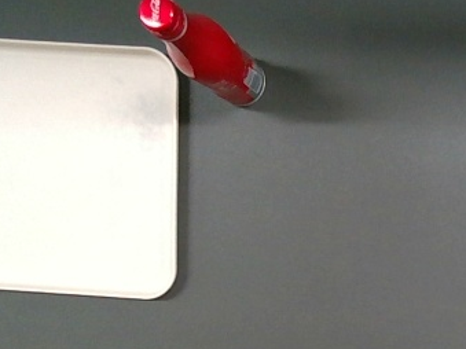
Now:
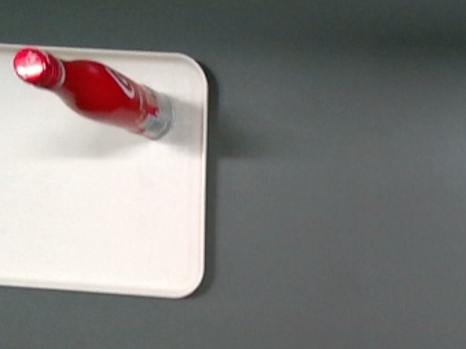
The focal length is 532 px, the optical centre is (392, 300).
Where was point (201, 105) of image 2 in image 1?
[171, 100]
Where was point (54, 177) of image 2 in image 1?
[19, 175]
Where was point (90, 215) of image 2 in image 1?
[57, 214]
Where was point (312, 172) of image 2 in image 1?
[288, 169]
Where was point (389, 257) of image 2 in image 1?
[368, 257]
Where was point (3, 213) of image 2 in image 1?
out of view
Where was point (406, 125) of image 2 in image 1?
[384, 121]
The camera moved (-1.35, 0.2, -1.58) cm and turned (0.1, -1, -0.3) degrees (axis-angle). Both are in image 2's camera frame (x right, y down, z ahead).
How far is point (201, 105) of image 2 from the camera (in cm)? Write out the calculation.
In image 1: (171, 100)
Lens distortion: small
With the camera's turn undone = (171, 100) rotated by (-0.1, 1, 0.3) degrees = (183, 101)
Disparity in x = 183 - 201 = -18 px
Pixels from centre = 183 - 392 = -209 px
Depth = (focal length * move right - pixels from centre * move ahead) / disparity = (532 * (-1.35) - (-209) * (-1.58)) / (-18) = (-718.2 - 330.22) / (-18) = -1048.42 / (-18) = 58.2 cm
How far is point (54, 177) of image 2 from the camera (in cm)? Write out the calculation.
In image 1: (19, 175)
Lens distortion: too large to triangulate
Depth ~ 59.2 cm
